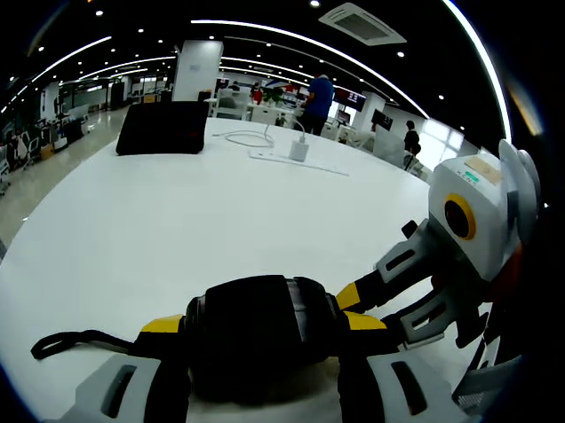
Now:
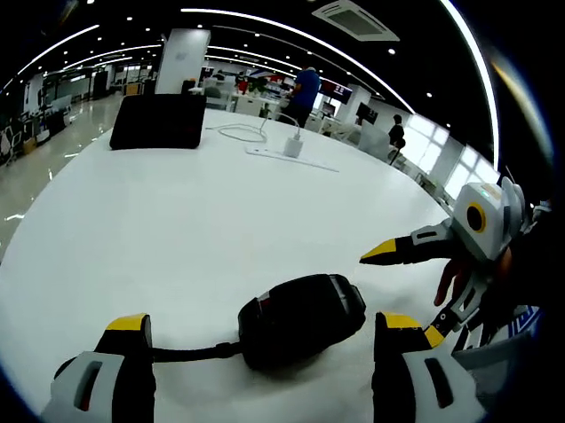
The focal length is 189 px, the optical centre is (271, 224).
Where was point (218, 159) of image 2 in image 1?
[219, 163]
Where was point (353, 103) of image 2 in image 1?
[367, 110]
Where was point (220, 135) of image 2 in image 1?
[227, 141]
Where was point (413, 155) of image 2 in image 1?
[429, 161]
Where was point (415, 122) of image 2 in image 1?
[429, 127]
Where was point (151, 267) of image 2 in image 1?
[133, 262]
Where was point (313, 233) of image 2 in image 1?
[310, 236]
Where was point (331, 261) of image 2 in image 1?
[328, 266]
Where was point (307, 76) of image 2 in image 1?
[320, 84]
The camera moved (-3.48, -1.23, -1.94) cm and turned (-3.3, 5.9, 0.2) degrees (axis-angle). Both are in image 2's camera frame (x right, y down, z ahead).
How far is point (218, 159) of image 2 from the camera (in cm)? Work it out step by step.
Match in image 1: (219, 163)
Lens distortion: small
Without the rotation = (219, 163) rotated by (3.3, -5.9, -0.2) degrees = (196, 149)
Disparity in x = 196 - 218 = -22 px
Pixels from centre = 196 - 271 = -75 px
Depth = (focal length * move right - pixels from centre * move ahead) / disparity = (189 * (-3.48) - (-75) * (-1.94)) / (-22) = (-657.72 - 145.5) / (-22) = -803.22 / (-22) = 36.5 cm
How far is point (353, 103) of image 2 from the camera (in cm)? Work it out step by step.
Match in image 1: (367, 110)
Lens distortion: too large to triangulate
Depth by eye ≈ 486.4 cm
